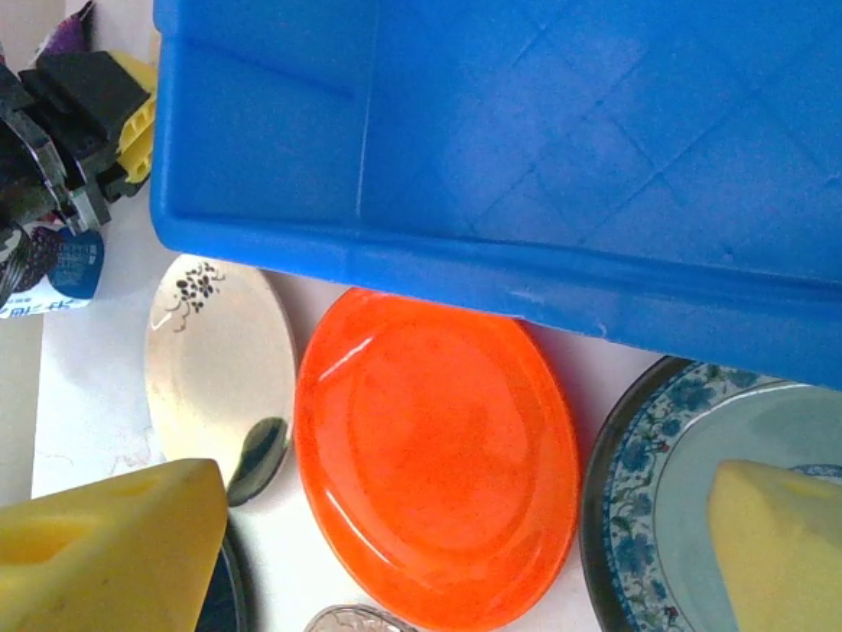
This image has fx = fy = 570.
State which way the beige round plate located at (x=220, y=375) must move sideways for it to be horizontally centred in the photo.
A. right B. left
A. right
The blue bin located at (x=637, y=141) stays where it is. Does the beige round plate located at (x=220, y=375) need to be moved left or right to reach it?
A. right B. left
A. right
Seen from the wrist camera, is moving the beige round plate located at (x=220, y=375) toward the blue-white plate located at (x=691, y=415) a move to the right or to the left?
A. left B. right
B. right
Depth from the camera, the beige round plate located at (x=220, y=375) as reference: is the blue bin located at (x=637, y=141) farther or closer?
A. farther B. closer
B. closer
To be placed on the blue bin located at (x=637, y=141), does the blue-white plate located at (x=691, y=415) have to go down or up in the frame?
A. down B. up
B. up
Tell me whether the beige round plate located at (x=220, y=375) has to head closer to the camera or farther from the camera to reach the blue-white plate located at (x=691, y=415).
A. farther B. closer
B. closer
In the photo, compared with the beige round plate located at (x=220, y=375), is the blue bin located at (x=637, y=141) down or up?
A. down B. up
B. up
